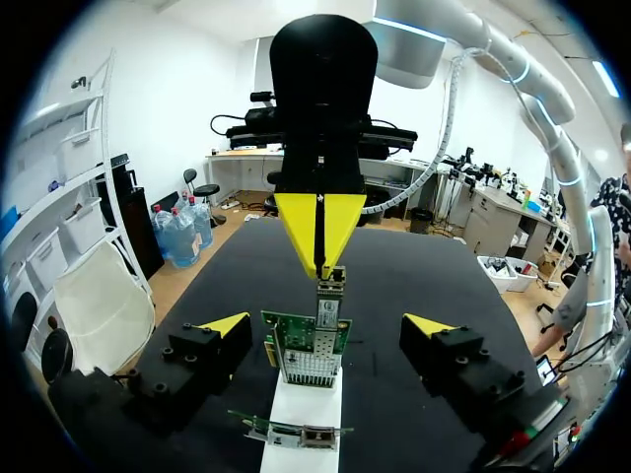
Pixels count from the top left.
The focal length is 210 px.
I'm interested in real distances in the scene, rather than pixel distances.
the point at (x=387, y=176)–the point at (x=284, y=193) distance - 2.74 m
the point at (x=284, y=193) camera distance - 0.11 m
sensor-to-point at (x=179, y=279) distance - 1.35 m
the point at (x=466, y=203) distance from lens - 1.78 m
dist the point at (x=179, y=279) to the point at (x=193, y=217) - 0.54 m
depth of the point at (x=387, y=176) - 2.58 m
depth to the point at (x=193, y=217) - 1.52 m
